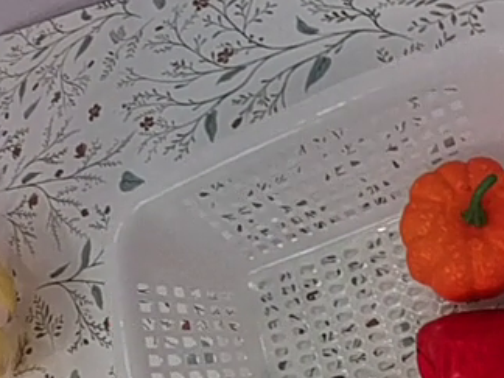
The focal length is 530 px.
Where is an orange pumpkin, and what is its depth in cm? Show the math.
Location: (470, 229)
Opposite edges: (457, 162), (486, 298)
Size in the image = sqrt((486 - 457)**2 + (298 - 162)**2) = 139 px
True size ~ 7.3 cm
Depth = focal length * true size / size in the image = 530 * 7.3 / 139 = 27.8 cm
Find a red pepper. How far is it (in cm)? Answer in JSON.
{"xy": [490, 363], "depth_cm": 22.6}
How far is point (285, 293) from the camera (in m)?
0.350
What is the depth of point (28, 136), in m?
0.507
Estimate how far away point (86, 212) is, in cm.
43.9
